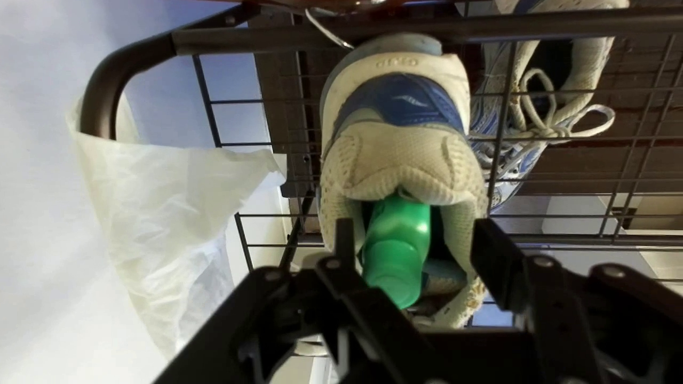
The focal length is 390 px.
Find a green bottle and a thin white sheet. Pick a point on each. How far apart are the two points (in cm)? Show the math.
Green bottle: at (397, 240), depth ≈ 15.6 cm
Thin white sheet: at (176, 213), depth ≈ 20.6 cm
Offset in the image plane ≈ 11.0 cm
Depth offset = 20.6 - 15.6 = 5.0 cm
Distance = √(offset in the image plane² + depth offset²) = √(11.0² + 5.0²) = 12.1 cm
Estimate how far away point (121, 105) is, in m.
0.187
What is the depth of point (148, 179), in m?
0.189
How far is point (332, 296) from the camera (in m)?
0.108
